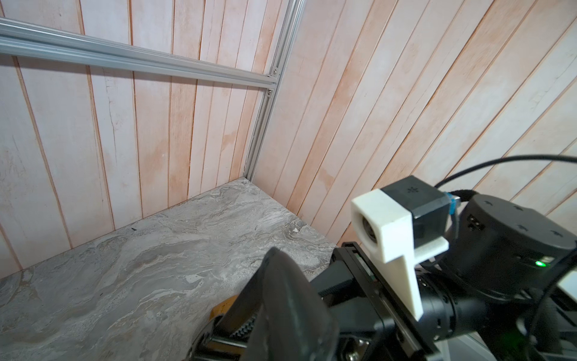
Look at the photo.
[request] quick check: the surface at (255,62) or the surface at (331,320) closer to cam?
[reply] surface at (331,320)
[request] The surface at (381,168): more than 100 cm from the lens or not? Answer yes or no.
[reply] no
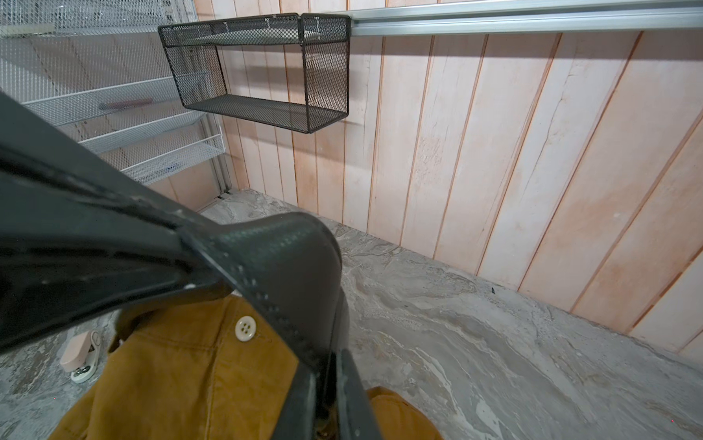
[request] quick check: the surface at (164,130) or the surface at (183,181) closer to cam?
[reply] surface at (164,130)
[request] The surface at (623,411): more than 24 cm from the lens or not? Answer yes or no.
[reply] yes
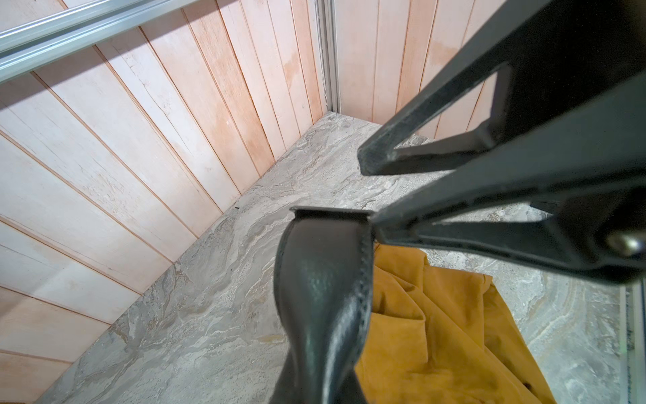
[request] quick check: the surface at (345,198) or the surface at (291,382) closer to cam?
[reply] surface at (291,382)
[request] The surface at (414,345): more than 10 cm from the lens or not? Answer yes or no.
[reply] yes
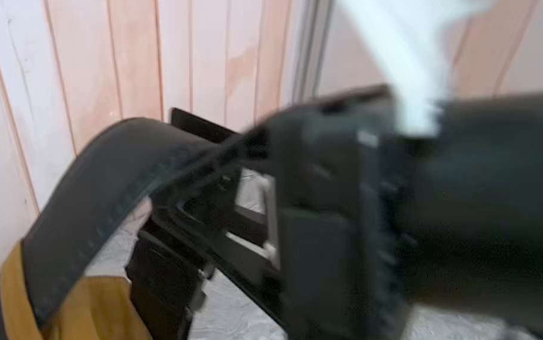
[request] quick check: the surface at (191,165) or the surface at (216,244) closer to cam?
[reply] surface at (191,165)
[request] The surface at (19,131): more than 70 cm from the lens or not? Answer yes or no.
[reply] no
